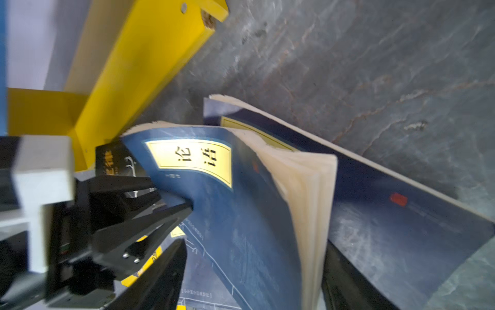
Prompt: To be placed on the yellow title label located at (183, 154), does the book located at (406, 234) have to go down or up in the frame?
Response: up

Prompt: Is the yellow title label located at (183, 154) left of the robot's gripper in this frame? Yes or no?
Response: yes

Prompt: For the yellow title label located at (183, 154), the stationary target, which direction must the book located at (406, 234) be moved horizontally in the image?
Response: left

